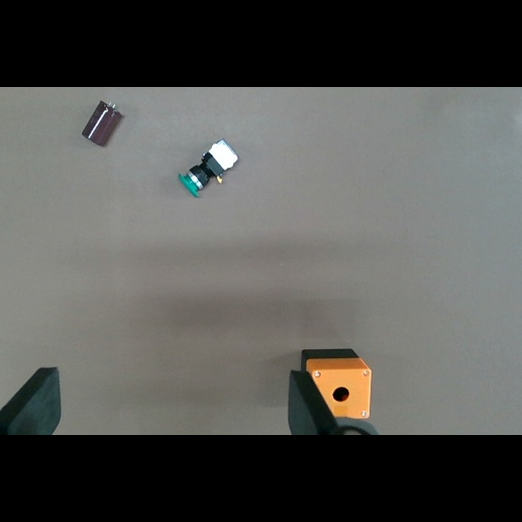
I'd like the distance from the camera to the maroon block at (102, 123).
50.2 centimetres
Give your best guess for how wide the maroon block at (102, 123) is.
3.4 centimetres
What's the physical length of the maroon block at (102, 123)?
5.3 centimetres
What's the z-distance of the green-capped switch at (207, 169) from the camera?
50.9 centimetres
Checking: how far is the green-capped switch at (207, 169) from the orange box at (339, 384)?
33.2 centimetres
